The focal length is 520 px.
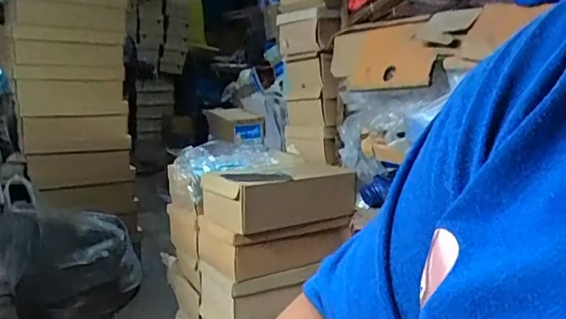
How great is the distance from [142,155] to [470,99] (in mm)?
2725

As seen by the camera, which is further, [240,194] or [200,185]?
[200,185]

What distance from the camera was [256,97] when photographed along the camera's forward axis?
254.3 cm

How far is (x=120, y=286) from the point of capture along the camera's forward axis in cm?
156.3

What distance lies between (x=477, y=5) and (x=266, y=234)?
605 millimetres

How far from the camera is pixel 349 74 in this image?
113.4cm

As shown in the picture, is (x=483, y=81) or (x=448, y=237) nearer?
(x=448, y=237)

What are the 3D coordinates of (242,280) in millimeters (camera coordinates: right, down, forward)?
(-84, 248, 1067)

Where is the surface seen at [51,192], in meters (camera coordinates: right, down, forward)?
(-0.757, 0.109, 1.698)

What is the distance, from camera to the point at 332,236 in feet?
3.897

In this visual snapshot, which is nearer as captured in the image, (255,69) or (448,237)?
(448,237)

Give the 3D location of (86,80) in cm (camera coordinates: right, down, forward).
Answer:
(-67.0, -26.9, 177.2)

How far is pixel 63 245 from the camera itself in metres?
1.533

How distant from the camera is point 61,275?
145.3 cm

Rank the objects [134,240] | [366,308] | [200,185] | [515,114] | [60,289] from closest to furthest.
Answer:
1. [515,114]
2. [366,308]
3. [200,185]
4. [60,289]
5. [134,240]

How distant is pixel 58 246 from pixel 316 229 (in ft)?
2.703

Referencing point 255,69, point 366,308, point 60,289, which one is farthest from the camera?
point 255,69

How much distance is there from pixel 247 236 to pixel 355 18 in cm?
56.9

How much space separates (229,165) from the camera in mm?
1189

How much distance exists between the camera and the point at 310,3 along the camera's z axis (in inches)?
48.93

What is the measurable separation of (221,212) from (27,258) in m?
0.754

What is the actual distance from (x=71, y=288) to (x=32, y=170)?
17.73 inches

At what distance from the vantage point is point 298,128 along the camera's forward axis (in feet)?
4.321
